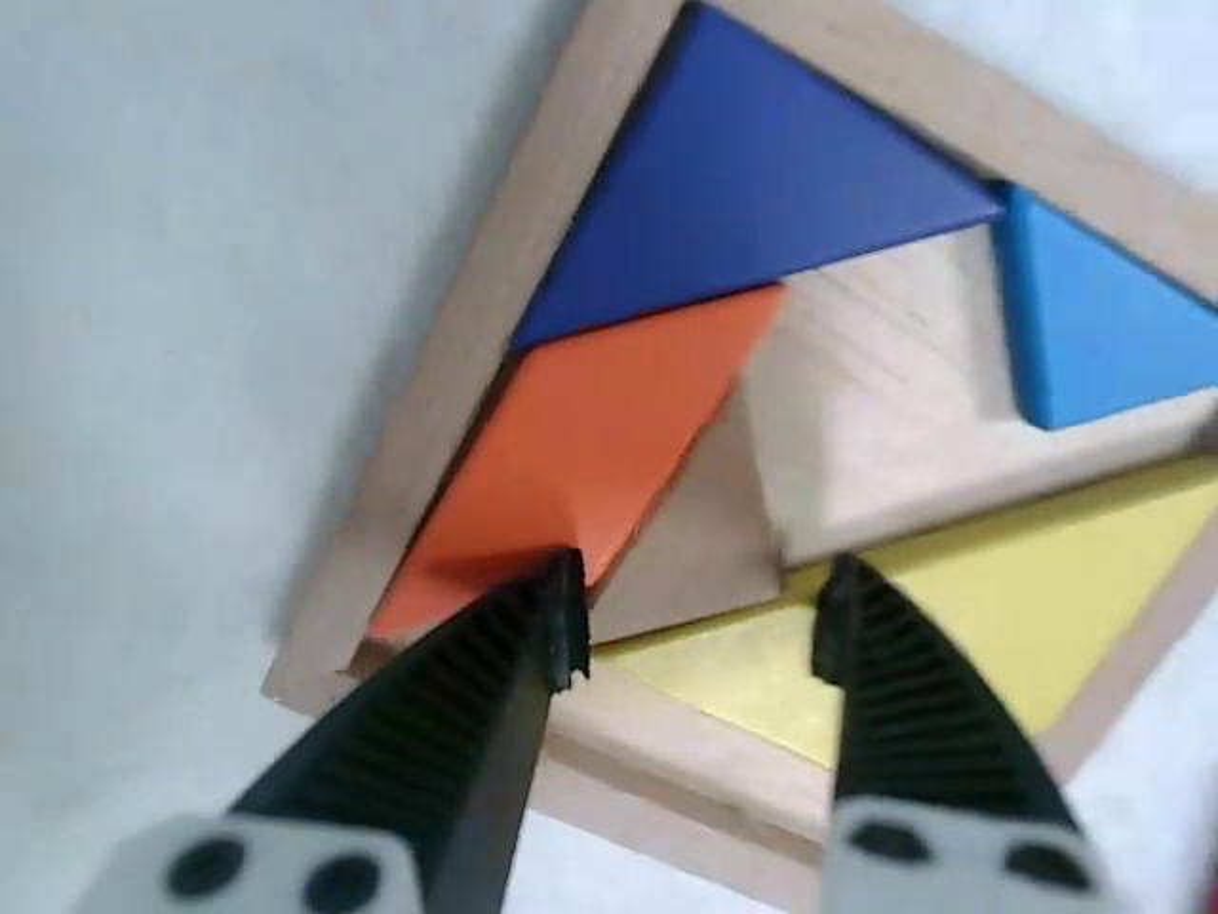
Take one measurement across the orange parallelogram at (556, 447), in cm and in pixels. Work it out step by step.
Actual span: about 2.7 cm
Edge pixels: (495, 406), (651, 511)
Span in pixels = sqrt((651 - 495)^2 + (511 - 406)^2) = 188 px
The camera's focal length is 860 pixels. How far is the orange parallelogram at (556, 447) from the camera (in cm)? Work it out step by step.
Depth = focal length * actual span / span in pixels = 860 * 2.7 / 188 = 12.4 cm
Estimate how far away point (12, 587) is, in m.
0.130
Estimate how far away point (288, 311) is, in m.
0.121
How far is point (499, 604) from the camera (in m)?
0.114
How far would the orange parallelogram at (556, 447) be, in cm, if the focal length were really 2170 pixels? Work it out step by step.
Depth = focal length * actual span / span in pixels = 2170 * 2.7 / 188 = 31.2 cm
